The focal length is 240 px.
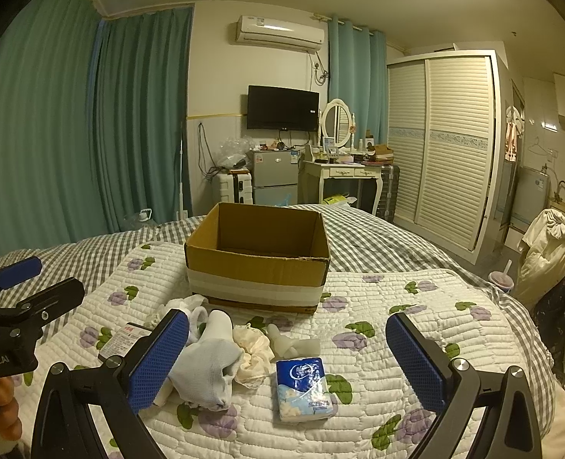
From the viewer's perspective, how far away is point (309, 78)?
82.10 inches

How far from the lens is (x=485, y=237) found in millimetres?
1566

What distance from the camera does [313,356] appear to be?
26.5cm

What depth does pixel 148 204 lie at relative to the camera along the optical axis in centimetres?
200.2

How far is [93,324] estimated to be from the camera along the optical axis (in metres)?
0.282

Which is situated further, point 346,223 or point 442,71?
point 442,71

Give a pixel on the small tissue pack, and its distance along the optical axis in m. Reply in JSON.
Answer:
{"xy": [305, 389], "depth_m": 0.201}

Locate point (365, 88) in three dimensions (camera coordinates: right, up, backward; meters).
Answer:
(0.928, 1.624, -2.223)

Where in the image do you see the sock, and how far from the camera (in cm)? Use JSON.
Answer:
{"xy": [208, 364], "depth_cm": 19.7}

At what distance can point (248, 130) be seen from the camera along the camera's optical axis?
206.7 centimetres

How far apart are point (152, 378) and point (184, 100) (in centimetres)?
228.6

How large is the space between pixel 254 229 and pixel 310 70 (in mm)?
2312

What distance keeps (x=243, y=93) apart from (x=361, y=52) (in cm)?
148.4

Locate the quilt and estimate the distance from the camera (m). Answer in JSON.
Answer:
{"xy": [404, 293], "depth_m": 0.390}

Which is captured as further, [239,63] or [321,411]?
[239,63]

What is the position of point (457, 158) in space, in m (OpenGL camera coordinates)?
(1.624, 0.693, -1.694)

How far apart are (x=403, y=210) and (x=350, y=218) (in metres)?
2.158

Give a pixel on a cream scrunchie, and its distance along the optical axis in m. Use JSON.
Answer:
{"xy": [254, 352], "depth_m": 0.251}

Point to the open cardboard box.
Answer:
(258, 255)

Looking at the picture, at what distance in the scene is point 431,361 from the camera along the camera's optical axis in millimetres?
60

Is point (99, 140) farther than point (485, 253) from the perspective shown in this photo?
No

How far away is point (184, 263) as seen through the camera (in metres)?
0.455
